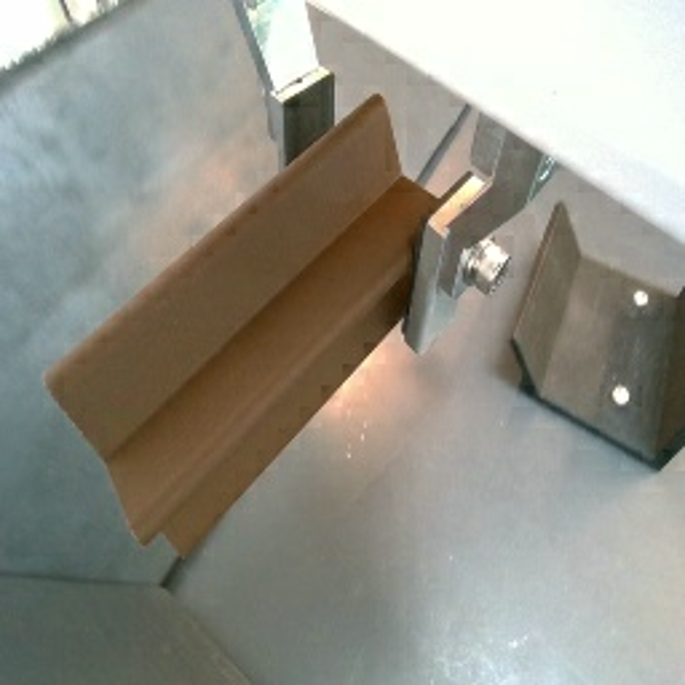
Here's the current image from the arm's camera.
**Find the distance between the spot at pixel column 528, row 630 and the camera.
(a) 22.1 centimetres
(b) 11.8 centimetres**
a

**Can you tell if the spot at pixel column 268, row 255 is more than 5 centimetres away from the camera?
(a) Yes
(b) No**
a

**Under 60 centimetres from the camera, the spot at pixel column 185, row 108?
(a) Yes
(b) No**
a

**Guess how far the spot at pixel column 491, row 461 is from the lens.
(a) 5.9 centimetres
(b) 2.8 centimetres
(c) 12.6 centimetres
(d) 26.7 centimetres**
d

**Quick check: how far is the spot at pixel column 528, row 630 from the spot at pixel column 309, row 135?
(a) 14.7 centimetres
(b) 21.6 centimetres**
b

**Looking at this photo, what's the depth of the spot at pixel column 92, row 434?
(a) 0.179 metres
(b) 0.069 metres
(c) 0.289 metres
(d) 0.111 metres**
d

